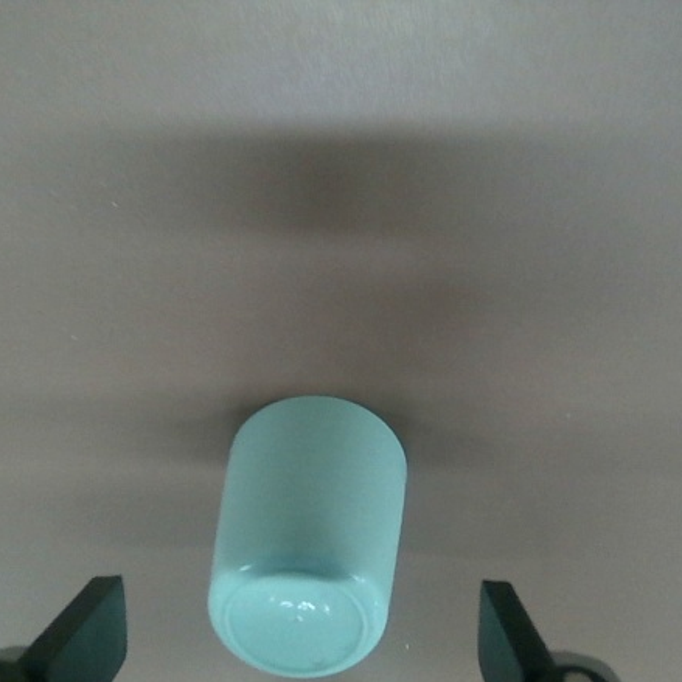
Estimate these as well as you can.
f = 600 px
Measured from the fingertips, the light blue cup is 3.3cm away.
